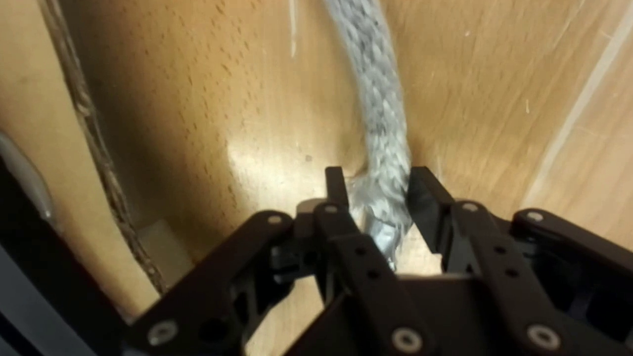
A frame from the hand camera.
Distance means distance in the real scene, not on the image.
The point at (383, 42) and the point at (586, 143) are 9.6cm apart.
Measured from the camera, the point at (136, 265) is 15.1cm away.
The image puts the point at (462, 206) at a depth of 12.7cm.
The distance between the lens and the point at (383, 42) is 14.1cm.
